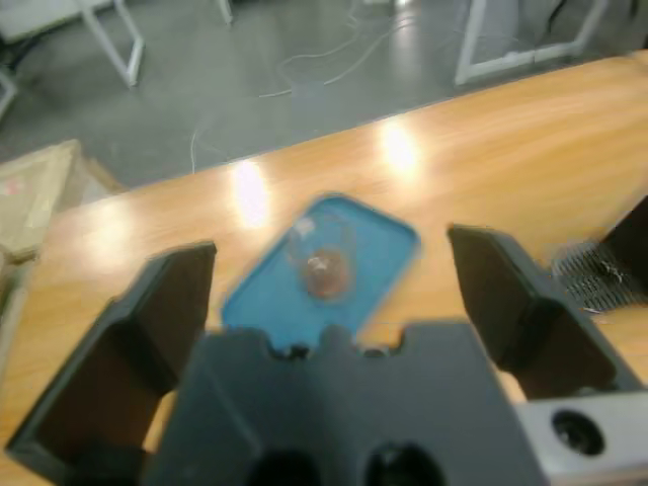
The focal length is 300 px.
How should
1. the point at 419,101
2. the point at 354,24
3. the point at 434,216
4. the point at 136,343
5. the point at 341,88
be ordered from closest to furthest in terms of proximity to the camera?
the point at 136,343, the point at 434,216, the point at 419,101, the point at 341,88, the point at 354,24

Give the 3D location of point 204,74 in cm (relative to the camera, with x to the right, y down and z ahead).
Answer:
(-92.8, -137.5, 218.7)

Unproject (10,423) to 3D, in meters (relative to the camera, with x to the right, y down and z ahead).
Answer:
(-0.391, 0.197, 0.346)

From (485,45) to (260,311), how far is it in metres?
2.262

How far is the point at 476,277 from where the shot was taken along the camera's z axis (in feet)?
0.326

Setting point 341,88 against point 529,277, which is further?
point 341,88

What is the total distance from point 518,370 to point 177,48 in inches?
129.43

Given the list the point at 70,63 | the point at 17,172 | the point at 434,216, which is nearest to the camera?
the point at 434,216

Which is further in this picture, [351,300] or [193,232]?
[193,232]

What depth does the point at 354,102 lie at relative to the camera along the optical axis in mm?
1751

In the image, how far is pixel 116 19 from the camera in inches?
116.78

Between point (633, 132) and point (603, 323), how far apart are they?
303mm

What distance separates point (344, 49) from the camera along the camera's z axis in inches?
80.62

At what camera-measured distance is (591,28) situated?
157.7 cm

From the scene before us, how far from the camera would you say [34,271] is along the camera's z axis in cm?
46.1

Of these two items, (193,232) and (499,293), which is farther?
(193,232)

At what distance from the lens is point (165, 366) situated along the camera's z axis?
81 millimetres

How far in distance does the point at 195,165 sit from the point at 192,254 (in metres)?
1.839

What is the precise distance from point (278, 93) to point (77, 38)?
2885mm

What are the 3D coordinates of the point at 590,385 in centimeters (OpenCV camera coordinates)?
(5.4, 2.6, 6.2)

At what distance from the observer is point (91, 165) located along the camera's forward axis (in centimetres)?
105.4

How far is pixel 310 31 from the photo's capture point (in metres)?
2.241

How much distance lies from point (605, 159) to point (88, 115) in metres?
2.946
